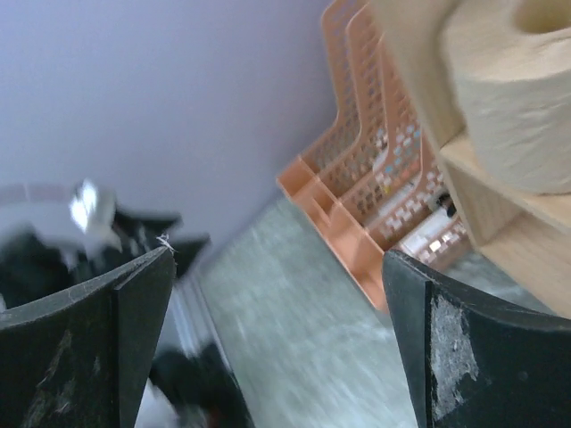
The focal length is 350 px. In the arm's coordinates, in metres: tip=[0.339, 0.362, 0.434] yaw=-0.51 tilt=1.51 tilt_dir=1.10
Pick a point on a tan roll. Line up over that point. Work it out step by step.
Tan roll: pixel (508, 46)
Going straight down, the gripper lands at: (456, 390)
Offset right in the picture ~ 0.120 m
Offset up in the picture ~ 0.114 m
Picture right, in the arm's axes = (cos(yaw), sin(yaw)) = (cos(-0.51), sin(-0.51)) = (0.873, -0.488)
Picture up, in the arm's axes = (-sin(yaw), cos(yaw)) = (0.488, 0.873)
Move = offset right * picture right + offset up * picture up = 0.120 * (0.873, -0.488) + 0.114 * (0.488, 0.873) = (0.160, 0.041) m
Target = tip + move = (0.339, 0.362) + (0.160, 0.041) = (0.499, 0.403) m
Distance to move = sqrt(0.160**2 + 0.041**2) = 0.165 m
Lined up to begin with (within 0.02 m)? 0.165 >= 0.02, so no
